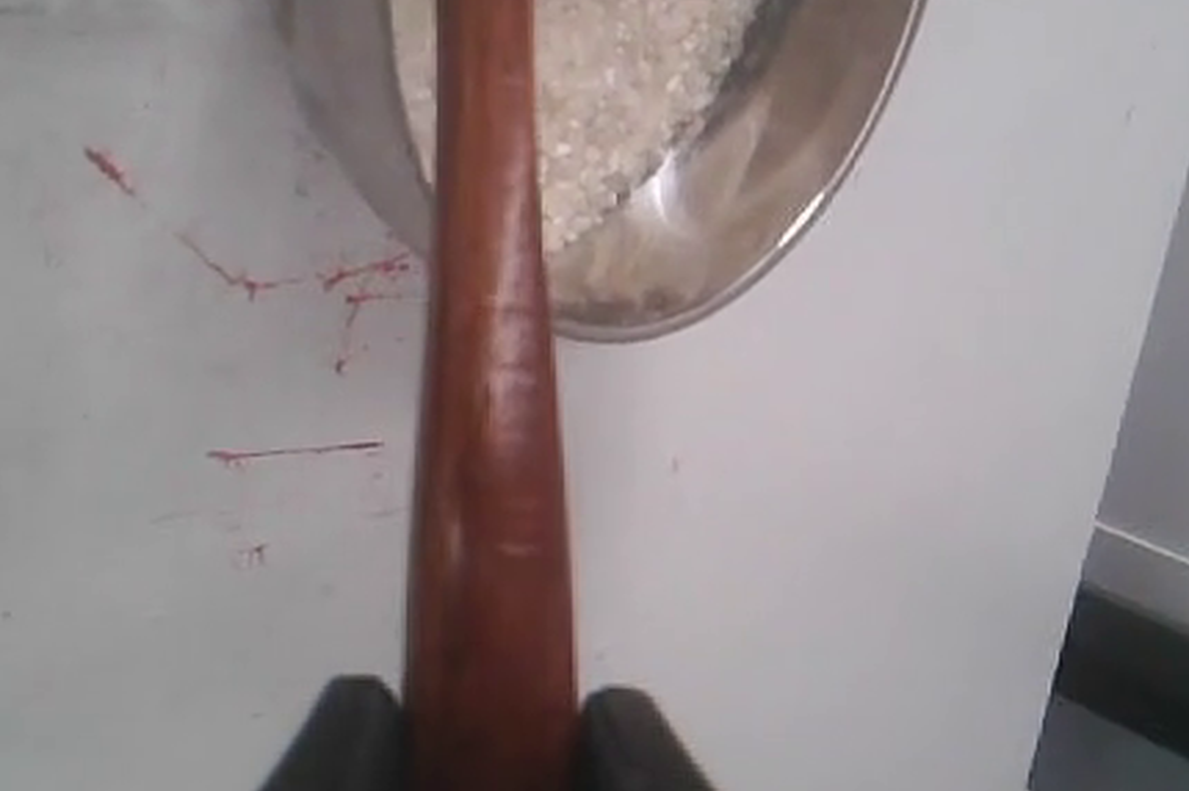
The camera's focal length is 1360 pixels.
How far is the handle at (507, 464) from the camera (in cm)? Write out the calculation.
Physical size ≈ 1.2 cm
Opposite edges: (418, 464), (562, 464)
Apparent size = 562 - 418 = 144 px
Depth = focal length × physical size / apparent size = 1360 × 1.2 / 144 = 11.3 cm
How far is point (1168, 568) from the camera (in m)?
0.994
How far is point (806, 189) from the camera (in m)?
0.281
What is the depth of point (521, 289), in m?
0.117
